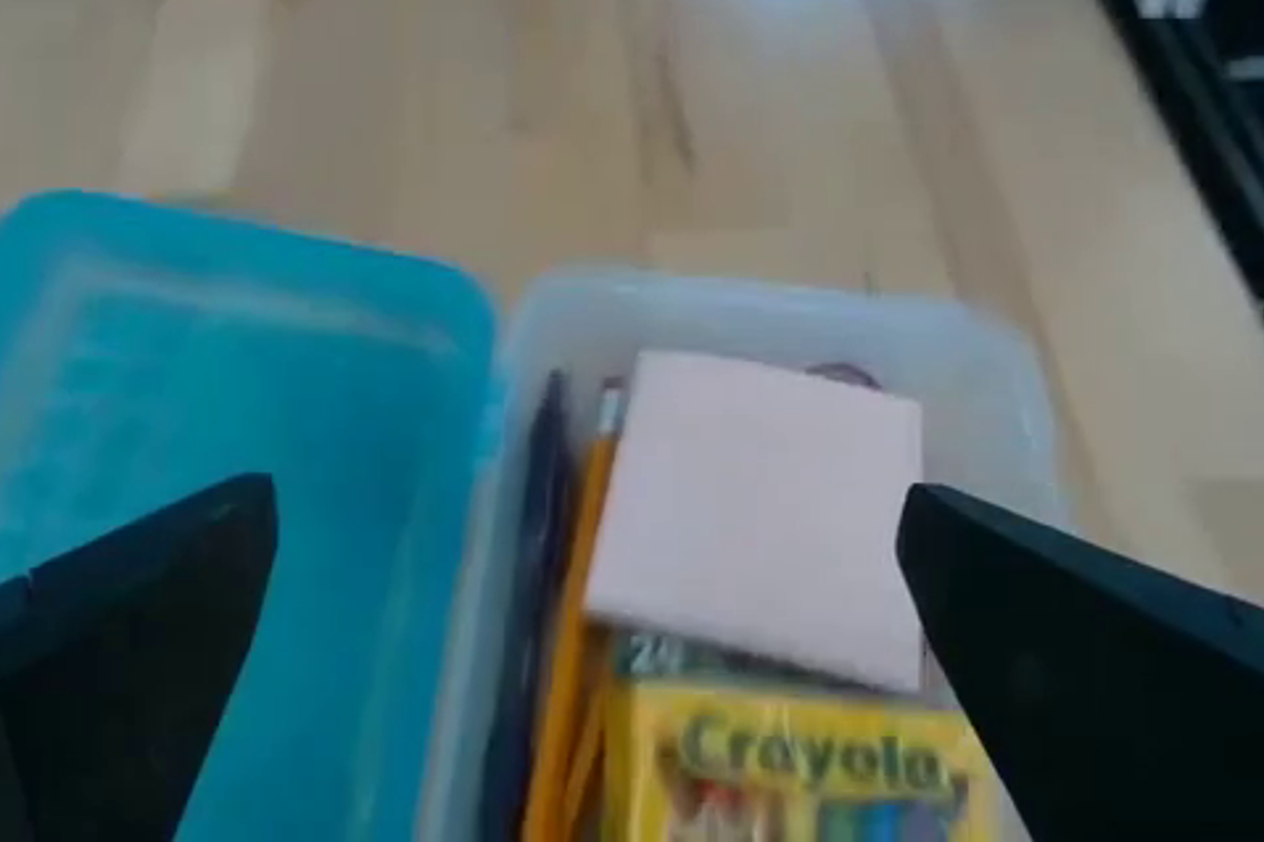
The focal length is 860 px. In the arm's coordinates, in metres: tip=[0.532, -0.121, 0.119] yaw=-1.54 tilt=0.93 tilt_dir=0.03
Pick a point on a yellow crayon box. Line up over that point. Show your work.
Yellow crayon box: pixel (795, 750)
Spot straight below the gripper: (560, 688)
Gap right in the image ≈ 0.041 m
Gap up in the image ≈ -0.016 m
Image right, in the arm's axes = (cos(yaw), sin(yaw)) = (cos(-1.54), sin(-1.54)) = (0.031, -1.000)
Image up, in the arm's axes = (-sin(yaw), cos(yaw)) = (1.000, 0.031)
Move = gap right × image right + gap up × image up = 0.041 × (0.031, -1.000) + (-0.016) × (1.000, 0.031) = (-0.015, -0.041) m
Goal = tip + move = (0.532, -0.121) + (-0.015, -0.041) = (0.517, -0.162) m
Distance to move = √((-0.015)² + (-0.041)²) = 0.044 m
Lined up already (within 0.02 m)? 0.044 ≥ 0.02, so no
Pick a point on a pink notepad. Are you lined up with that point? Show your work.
Pink notepad: pixel (756, 513)
Spot straight below the gripper: (560, 688)
Gap right in the image ≈ 0.047 m
Gap up in the image ≈ 0.039 m
Image right, in the arm's axes = (cos(yaw), sin(yaw)) = (cos(-1.54), sin(-1.54)) = (0.031, -1.000)
Image up, in the arm's axes = (-sin(yaw), cos(yaw)) = (1.000, 0.031)
Move = gap right × image right + gap up × image up = 0.047 × (0.031, -1.000) + 0.039 × (1.000, 0.031) = (0.040, -0.046) m
Goal = tip + move = (0.532, -0.121) + (0.040, -0.046) = (0.572, -0.167) m
Distance to move = √(0.040² + (-0.046)²) = 0.061 m
Lined up (within 0.02 m)? 0.061 ≥ 0.02, so no
